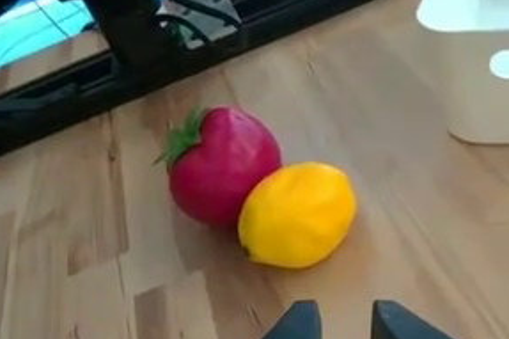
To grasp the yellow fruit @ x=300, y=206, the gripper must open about 0.059 meters.
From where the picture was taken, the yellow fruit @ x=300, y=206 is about 0.291 meters away.
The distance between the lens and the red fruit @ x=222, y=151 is 0.312 meters.
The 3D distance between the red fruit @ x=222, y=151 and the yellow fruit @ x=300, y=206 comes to 0.056 meters.
